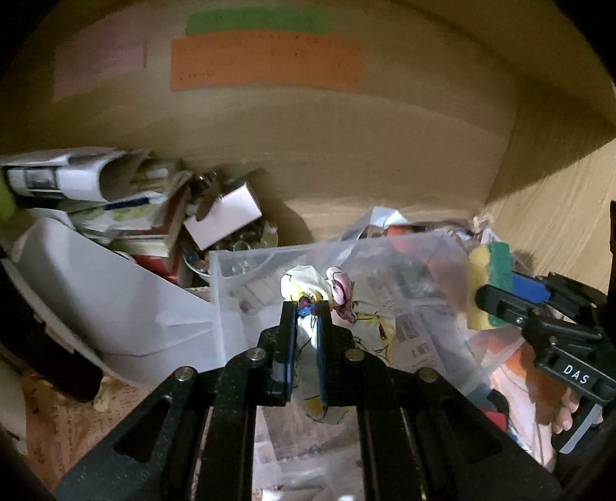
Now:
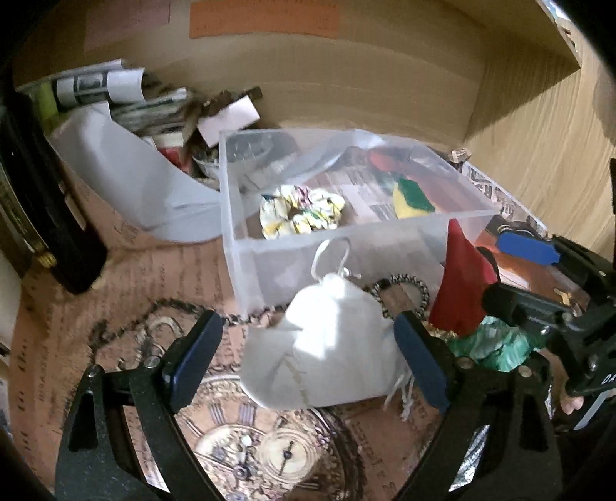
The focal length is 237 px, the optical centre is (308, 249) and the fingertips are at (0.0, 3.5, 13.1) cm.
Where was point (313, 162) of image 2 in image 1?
[326, 258]
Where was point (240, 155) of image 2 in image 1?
[239, 268]
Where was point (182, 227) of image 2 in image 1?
[175, 358]
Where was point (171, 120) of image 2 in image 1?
[148, 232]
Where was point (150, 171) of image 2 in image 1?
[134, 292]
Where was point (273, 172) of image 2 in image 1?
[279, 283]
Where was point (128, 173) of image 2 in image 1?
[108, 296]
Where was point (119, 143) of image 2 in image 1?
[90, 261]
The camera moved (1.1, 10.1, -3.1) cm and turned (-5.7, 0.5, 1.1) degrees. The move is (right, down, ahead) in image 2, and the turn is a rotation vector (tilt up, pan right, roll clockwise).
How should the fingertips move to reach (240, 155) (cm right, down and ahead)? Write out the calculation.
In image 1: (239, 268)
Lens distortion: too large to triangulate
Depth by eye ≈ 22.6 cm
Right of the camera ≈ -7.1 cm
Down from the camera ≈ -9.7 cm
From the fingertips = (right, down, depth) − fingertips = (-7.1, -9.7, 22.6) − (0.0, 3.5, 13.1) = (-7.1, -13.2, 9.5) cm
Between the fingers? no
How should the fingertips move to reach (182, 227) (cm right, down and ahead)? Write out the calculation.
In image 1: (175, 358)
Lens distortion: too large to triangulate
Depth by eye ≈ 20.7 cm
Right of the camera ≈ -12.2 cm
Down from the camera ≈ -2.1 cm
From the fingertips = (right, down, depth) − fingertips = (-12.2, -2.1, 20.7) − (0.0, 3.5, 13.1) = (-12.2, -5.6, 7.6) cm
Between the fingers? no
